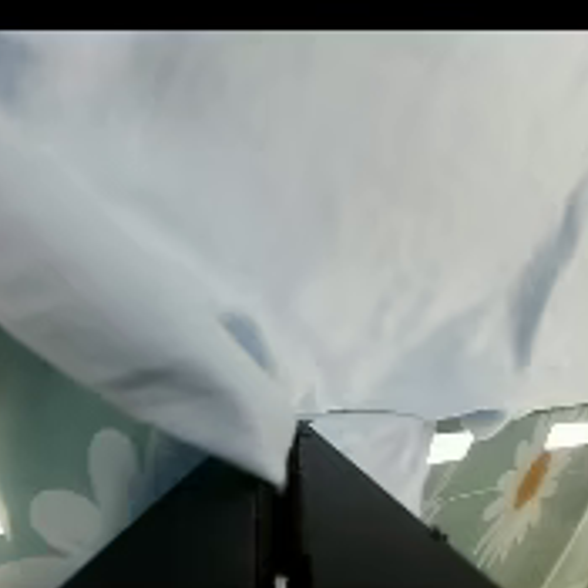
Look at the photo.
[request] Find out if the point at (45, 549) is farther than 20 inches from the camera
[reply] No.
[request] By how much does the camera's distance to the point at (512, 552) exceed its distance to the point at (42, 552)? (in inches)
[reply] Roughly 12.4 inches.
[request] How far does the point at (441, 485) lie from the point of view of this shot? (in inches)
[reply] Roughly 15.0 inches.
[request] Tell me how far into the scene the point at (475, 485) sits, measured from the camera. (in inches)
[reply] Roughly 16.4 inches.
